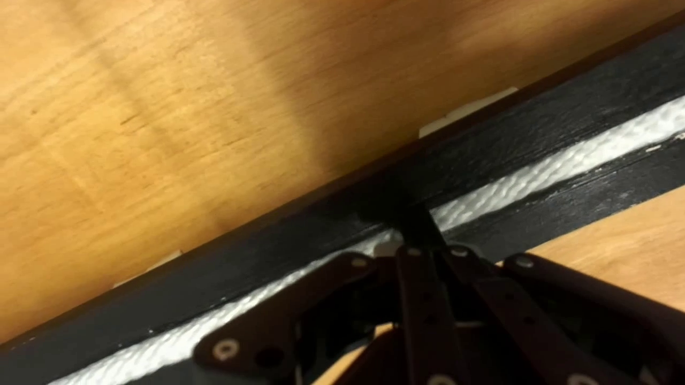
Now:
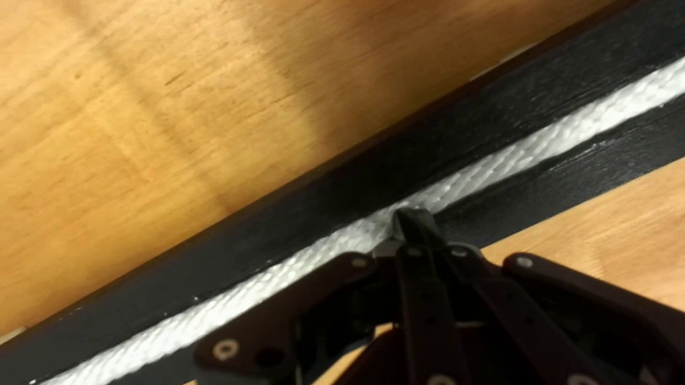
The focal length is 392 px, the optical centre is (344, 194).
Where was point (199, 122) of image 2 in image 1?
[153, 160]
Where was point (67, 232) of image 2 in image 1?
[19, 258]
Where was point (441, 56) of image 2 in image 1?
[384, 110]
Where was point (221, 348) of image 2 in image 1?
on the gripper
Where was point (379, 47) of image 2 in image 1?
[326, 99]
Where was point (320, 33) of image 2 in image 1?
[270, 84]
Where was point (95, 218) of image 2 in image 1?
[48, 245]
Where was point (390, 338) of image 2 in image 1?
on the gripper
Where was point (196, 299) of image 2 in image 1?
[137, 334]
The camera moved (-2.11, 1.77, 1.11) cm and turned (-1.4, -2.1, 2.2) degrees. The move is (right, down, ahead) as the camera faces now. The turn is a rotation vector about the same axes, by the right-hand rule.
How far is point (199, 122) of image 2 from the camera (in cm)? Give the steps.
In image 1: (153, 160)
Lens distortion: small
With the camera's turn undone = (153, 160) rotated by (1.4, 2.1, -2.2) degrees = (169, 158)
Shift in y = 158 - 122 = 36 px
Pixels from centre = 158 - 194 = -36 px
Depth = (focal length · move down - pixels from centre · move ahead) / shift = (392 · 1.77 - (-36) · 1.11) / 36 = (693.84 - (-39.96)) / 36 = 733.8 / 36 = 20.4 cm
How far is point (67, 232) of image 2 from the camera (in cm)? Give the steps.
In image 1: (19, 258)
Lens distortion: small
With the camera's turn undone = (19, 258) rotated by (1.4, 2.1, -2.2) degrees = (46, 258)
Shift in y = 258 - 232 = 26 px
Pixels from centre = 258 - 194 = 64 px
Depth = (focal length · move down - pixels from centre · move ahead) / shift = (392 · 1.77 - 64 · 1.11) / 26 = (693.84 - 71.04) / 26 = 622.8 / 26 = 24.0 cm
